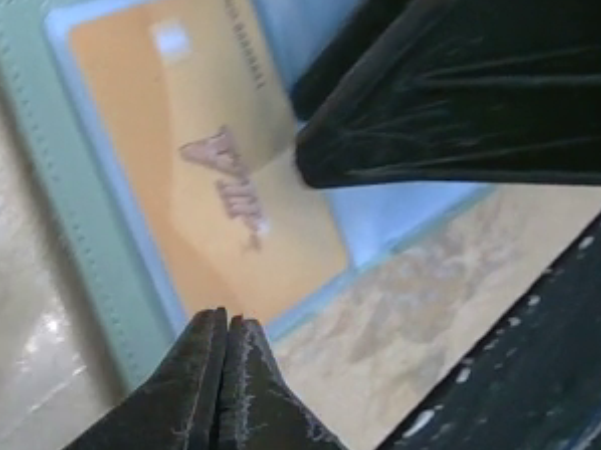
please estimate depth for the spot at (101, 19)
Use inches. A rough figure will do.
7 inches
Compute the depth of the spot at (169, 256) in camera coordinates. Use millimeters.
188 millimeters
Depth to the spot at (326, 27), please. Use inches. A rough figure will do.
9 inches
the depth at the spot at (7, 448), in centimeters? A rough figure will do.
17 centimeters
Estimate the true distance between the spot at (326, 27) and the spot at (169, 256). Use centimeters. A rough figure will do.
8 centimeters
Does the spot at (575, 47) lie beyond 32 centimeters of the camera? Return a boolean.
false
